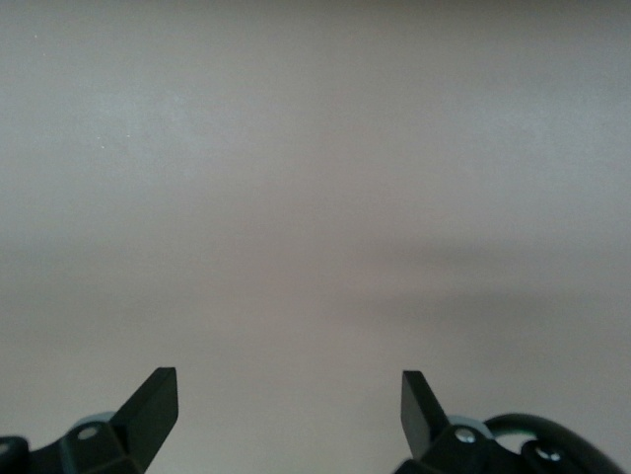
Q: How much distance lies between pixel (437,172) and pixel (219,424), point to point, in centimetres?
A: 49.3 centimetres
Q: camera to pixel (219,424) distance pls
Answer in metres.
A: 0.582 metres
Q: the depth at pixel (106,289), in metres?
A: 0.550 metres
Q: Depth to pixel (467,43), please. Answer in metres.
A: 0.494 metres
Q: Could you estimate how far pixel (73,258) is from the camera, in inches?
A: 21.4 inches
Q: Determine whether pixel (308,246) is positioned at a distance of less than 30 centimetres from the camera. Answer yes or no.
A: no
